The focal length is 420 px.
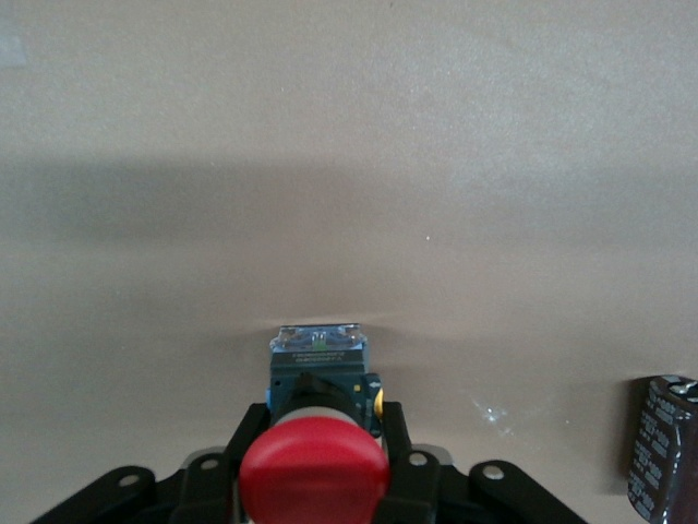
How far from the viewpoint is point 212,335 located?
0.573ft

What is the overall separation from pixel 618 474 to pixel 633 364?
0.195 feet

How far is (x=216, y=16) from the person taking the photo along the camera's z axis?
0.144 metres

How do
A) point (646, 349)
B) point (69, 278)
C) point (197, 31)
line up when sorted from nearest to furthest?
point (197, 31) → point (69, 278) → point (646, 349)

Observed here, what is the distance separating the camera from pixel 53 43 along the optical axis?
0.144m

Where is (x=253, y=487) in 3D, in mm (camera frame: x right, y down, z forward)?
(-25, 56, 107)

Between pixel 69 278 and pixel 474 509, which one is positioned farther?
pixel 69 278

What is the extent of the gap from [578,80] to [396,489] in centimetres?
15.3

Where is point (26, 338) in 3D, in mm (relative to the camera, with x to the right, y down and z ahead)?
(-133, 29, 171)

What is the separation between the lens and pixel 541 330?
0.594ft

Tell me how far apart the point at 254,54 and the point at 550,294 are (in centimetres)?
14.9

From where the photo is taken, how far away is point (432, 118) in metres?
0.156

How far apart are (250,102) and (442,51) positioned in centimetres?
7.1

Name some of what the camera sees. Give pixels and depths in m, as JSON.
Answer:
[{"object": "capacitor", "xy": [664, 452], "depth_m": 0.177}]

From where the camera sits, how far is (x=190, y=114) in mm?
152

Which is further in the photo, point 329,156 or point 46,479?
point 46,479

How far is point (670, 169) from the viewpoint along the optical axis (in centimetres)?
16.6

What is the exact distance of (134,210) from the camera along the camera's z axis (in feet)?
0.524
